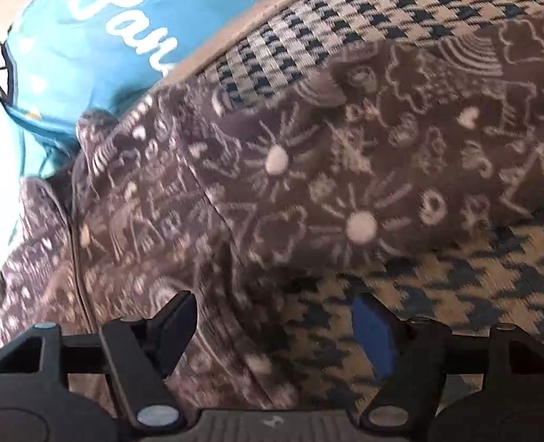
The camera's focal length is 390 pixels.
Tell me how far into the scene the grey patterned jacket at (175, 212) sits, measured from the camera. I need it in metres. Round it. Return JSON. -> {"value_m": 0.26}
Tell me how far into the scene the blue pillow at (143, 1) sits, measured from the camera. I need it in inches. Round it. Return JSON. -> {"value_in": 13}
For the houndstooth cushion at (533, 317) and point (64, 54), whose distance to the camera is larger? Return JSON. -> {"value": "point (64, 54)"}
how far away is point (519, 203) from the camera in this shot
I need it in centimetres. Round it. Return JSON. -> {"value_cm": 14}
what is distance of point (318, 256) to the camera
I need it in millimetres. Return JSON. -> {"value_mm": 185}
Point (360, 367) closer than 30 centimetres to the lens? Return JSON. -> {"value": true}
